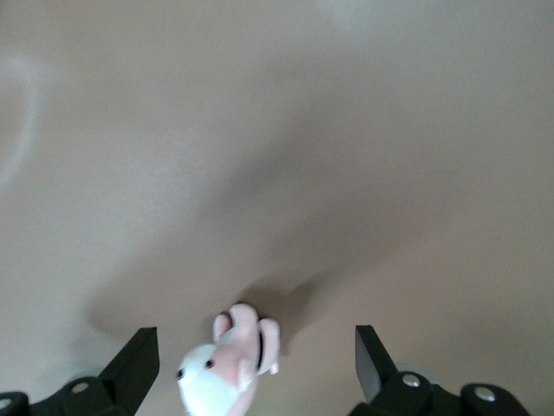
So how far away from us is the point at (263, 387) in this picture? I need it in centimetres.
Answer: Around 67.0cm.
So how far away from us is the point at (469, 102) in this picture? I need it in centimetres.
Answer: Around 37.0cm.
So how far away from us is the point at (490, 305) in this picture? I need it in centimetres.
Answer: Around 49.5cm.
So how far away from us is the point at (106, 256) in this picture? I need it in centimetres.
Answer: Around 56.4cm.
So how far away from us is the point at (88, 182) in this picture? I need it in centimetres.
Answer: Around 49.8cm.
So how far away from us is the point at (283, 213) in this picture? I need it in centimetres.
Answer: Around 47.3cm.
